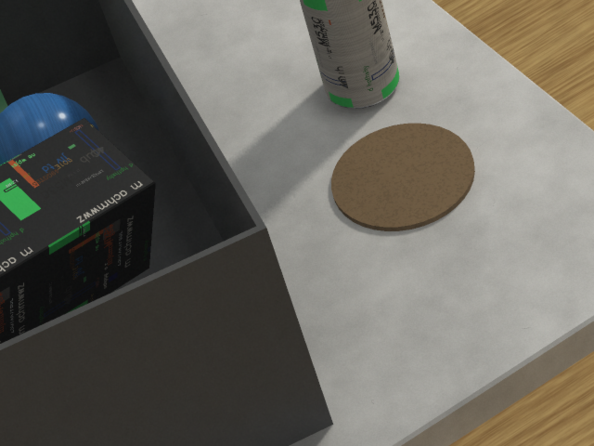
In the comparison between the coaster seen at <403, 177> and the spot at <211, 150>, the closer to the camera is the spot at <211, 150>.
The scene depth at the spot at <174, 85> is 97.5 centimeters.
Out of the spot at <420, 386> and the spot at <120, 48>, the one further from the camera is the spot at <120, 48>.
In terms of distance to the camera, between the spot at <8, 389> and the spot at <485, 5> the larger belongs to the spot at <485, 5>.
In camera coordinates, the spot at <301, 162> has a depth of 115.7 centimeters.
The 3D distance between the spot at <120, 48> and the coaster seen at <403, 177> comes to 25.1 centimeters.
